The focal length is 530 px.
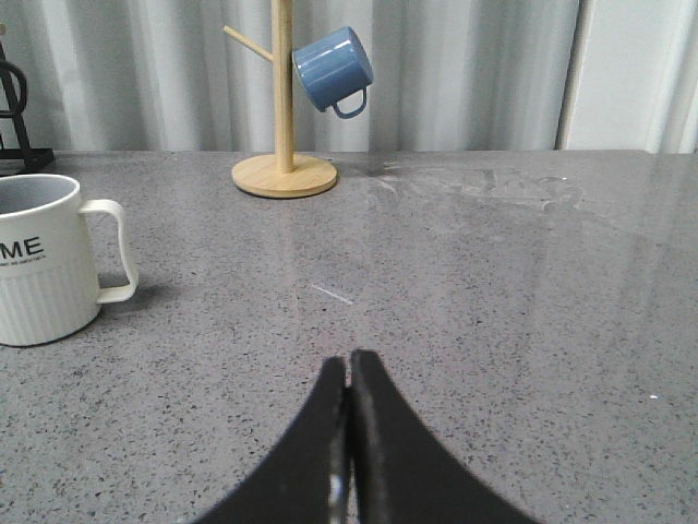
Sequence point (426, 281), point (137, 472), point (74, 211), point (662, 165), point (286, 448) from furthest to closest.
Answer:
point (662, 165) > point (426, 281) > point (74, 211) > point (137, 472) > point (286, 448)

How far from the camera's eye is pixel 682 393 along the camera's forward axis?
314 millimetres

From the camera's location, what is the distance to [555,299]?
1.336 ft

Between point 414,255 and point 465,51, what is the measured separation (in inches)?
15.16

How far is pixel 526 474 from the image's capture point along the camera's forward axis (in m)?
0.262

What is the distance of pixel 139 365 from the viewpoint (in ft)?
1.107

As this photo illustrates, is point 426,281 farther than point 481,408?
Yes

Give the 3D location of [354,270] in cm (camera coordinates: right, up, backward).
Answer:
(0.1, -1.6, -44.9)

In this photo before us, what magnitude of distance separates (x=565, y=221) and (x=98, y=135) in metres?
0.631

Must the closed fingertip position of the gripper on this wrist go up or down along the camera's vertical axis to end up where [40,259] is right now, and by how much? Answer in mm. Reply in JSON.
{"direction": "up", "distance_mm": 27}

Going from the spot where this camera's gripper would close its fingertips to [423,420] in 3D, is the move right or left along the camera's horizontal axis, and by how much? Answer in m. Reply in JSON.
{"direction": "right", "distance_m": 0.038}

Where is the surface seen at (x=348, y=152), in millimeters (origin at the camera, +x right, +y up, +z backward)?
(-7, 142, -769)

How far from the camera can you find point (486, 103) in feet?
2.536

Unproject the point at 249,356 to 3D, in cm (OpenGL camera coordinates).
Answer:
(-6.7, -6.8, -34.3)

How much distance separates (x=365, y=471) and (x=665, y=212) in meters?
0.588

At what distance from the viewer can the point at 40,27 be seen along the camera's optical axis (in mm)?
705

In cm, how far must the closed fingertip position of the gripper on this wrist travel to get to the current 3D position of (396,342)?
24.3

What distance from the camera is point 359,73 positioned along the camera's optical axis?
1.846 feet

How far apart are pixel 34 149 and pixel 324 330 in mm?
559

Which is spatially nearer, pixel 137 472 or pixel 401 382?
pixel 137 472

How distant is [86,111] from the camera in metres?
0.746

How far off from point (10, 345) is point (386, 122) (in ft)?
1.837

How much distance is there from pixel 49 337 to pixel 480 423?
0.279 metres

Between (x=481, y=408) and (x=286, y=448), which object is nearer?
(x=286, y=448)

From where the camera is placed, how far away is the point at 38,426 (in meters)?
0.291

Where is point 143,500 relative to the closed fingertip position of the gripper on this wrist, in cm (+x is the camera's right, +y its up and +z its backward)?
(-9.8, -8.4, -13.2)

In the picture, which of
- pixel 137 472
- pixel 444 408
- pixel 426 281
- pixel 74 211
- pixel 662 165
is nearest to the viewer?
pixel 137 472
